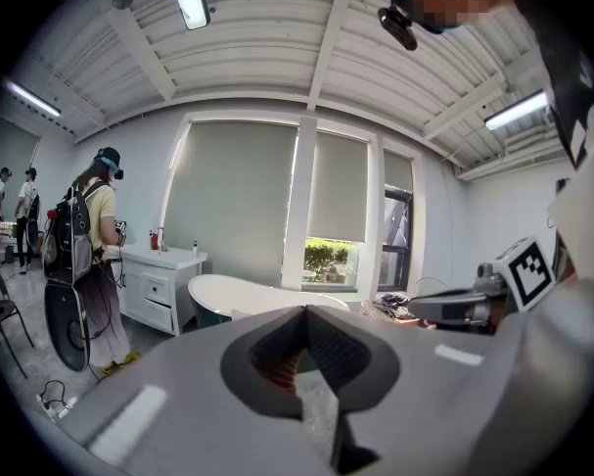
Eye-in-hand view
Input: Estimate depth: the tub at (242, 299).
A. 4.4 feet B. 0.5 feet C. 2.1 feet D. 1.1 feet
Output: A
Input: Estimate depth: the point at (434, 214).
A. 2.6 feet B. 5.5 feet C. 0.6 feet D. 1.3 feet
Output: B
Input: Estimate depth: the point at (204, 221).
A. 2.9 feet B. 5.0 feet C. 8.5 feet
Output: B
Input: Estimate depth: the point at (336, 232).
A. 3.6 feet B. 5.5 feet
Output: B
